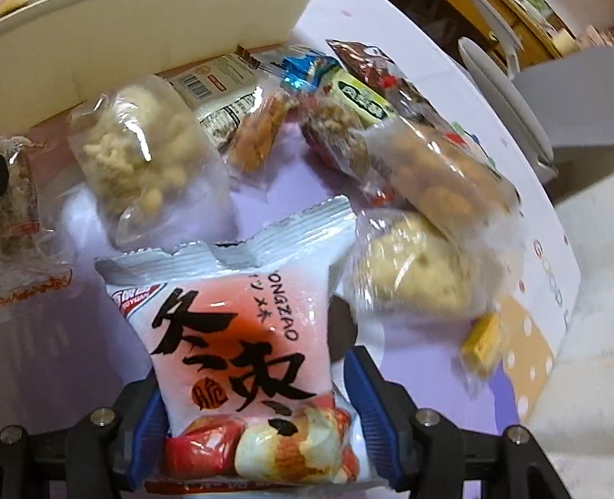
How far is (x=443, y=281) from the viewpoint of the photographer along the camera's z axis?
0.187m

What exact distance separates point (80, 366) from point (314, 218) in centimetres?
13.0

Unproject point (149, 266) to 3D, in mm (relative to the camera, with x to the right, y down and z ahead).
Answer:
(-50, 5, 97)

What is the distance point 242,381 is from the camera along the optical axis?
85 millimetres

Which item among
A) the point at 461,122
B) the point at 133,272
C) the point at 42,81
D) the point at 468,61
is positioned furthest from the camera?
the point at 468,61

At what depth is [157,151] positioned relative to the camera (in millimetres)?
146

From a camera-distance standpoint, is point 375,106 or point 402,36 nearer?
point 375,106

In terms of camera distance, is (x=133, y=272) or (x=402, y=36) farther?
(x=402, y=36)

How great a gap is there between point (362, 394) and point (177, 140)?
142 mm

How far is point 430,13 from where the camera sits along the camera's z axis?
1185mm

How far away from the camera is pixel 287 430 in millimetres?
79

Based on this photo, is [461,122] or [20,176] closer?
[20,176]

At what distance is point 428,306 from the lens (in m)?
0.183

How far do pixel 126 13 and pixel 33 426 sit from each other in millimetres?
218

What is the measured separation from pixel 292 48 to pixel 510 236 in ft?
0.622

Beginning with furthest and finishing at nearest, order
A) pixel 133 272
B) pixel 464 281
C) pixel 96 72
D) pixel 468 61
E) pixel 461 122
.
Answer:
pixel 468 61 → pixel 461 122 → pixel 464 281 → pixel 96 72 → pixel 133 272

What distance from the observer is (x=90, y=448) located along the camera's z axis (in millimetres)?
54

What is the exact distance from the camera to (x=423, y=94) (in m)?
0.304

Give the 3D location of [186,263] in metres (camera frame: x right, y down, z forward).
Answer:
(-0.037, 0.004, 0.099)

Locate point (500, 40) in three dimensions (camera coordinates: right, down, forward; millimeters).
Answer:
(588, -608, 707)

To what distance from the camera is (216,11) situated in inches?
6.43

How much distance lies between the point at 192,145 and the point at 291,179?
0.220 feet

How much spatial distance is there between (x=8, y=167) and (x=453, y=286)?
24.3 centimetres
